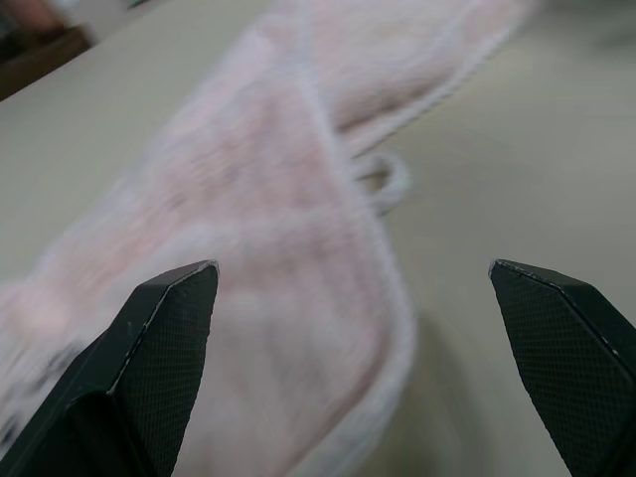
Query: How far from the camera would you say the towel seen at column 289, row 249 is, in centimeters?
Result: 14.8
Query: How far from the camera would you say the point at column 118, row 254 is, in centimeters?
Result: 16.9
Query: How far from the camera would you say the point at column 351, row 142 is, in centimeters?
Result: 18.1
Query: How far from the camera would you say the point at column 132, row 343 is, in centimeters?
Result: 6.3
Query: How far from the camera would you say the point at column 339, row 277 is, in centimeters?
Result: 13.8
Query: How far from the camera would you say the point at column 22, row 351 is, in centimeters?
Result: 15.2
